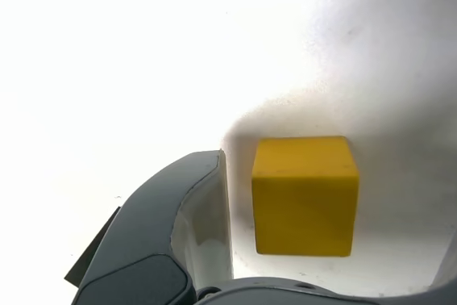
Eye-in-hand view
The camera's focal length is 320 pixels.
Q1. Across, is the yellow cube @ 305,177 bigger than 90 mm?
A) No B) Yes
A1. A) No

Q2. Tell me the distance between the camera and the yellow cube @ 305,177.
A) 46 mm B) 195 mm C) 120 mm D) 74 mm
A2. C) 120 mm

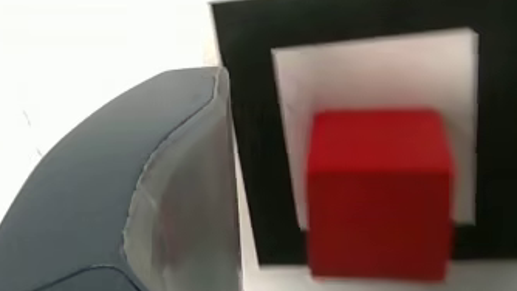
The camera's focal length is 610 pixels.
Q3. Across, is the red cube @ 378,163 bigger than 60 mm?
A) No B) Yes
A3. A) No

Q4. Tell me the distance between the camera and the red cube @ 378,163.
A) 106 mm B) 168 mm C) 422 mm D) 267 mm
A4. B) 168 mm

